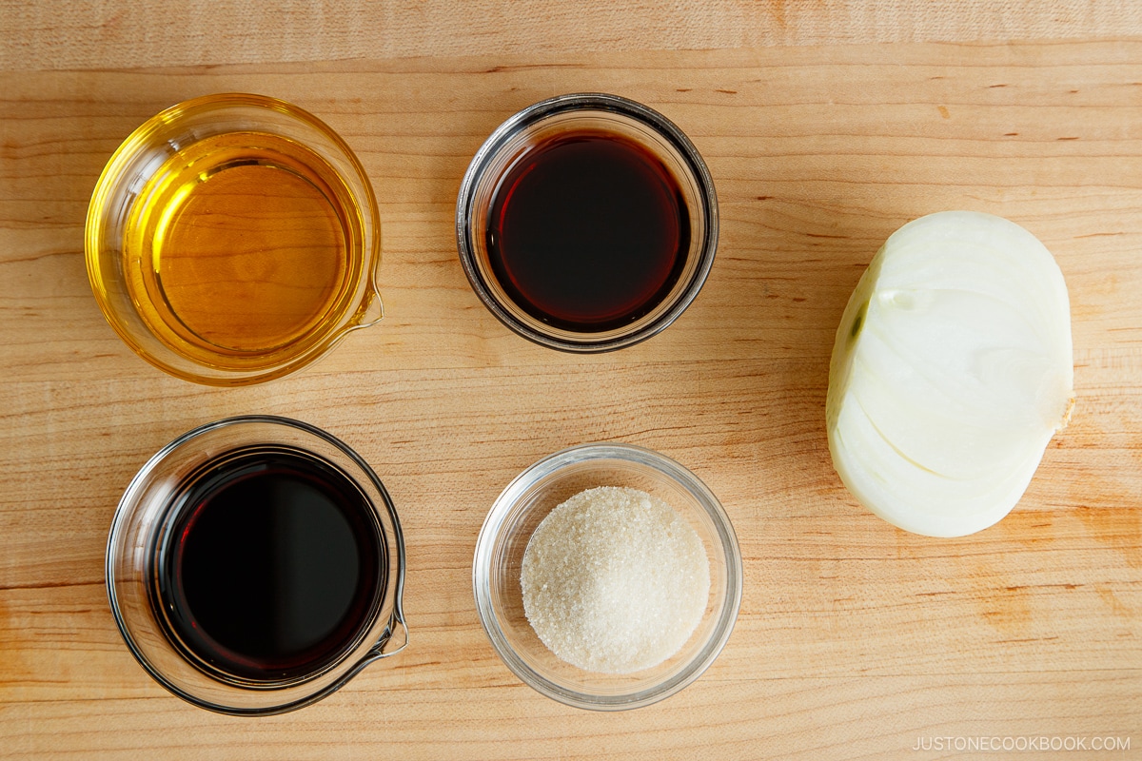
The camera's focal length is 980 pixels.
[INFO] the glass bowl at (x=164, y=516) distance from viewpoint: 275 millimeters.
[INFO] object width the yellow oil in glass cup at (x=234, y=240): 82 millimeters.
[INFO] the small glass bowl of sugar at (x=607, y=576) real width: 75 millimeters.
[INFO] object width the dark soy sauce in bowl at (x=269, y=566): 67 millimeters.
[INFO] depth at the dark soy sauce in bowl at (x=269, y=566): 271 millimeters.
